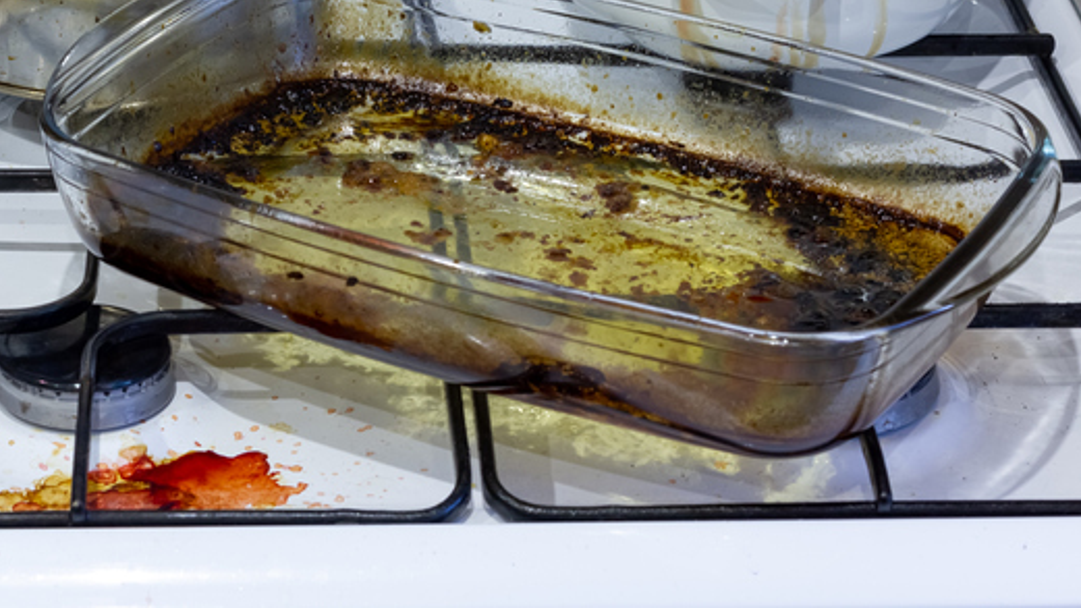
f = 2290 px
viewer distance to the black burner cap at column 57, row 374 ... 93.3 cm
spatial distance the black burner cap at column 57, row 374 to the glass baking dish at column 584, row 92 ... 27.5 cm
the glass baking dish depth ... 104.3 cm
